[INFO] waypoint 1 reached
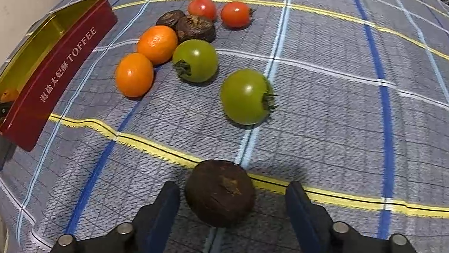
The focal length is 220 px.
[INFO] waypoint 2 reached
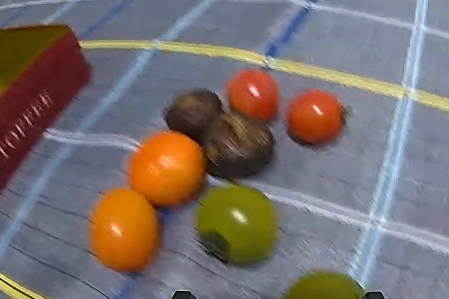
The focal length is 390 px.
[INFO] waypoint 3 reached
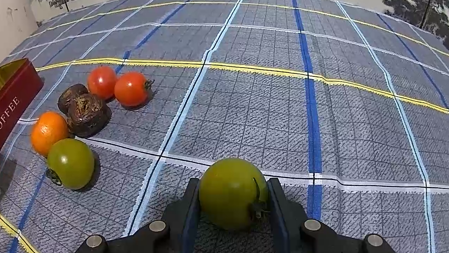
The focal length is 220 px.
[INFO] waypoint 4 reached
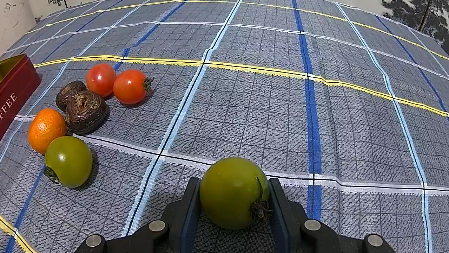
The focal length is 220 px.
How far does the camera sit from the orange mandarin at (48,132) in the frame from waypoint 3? 12.6 centimeters
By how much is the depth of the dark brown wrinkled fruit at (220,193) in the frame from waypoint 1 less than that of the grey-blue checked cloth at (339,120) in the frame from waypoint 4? 5.7 centimeters
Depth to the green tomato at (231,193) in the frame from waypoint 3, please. 9.3 centimeters
